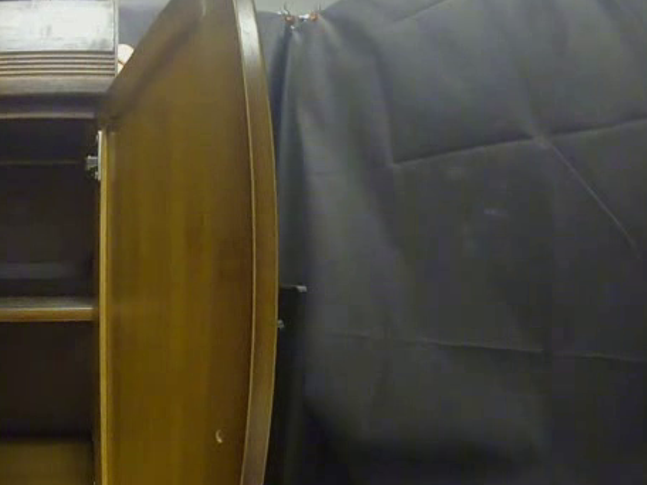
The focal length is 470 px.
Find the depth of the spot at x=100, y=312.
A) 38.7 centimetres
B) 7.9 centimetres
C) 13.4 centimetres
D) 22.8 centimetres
A) 38.7 centimetres
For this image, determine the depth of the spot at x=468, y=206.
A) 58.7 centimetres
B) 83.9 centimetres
B) 83.9 centimetres
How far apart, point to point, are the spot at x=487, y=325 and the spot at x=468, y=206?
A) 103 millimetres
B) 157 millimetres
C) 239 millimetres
C) 239 millimetres
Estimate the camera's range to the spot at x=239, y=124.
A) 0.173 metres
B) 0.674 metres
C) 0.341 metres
A) 0.173 metres
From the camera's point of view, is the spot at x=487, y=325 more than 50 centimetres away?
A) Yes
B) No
A) Yes
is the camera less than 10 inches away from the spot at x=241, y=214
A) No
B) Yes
B) Yes
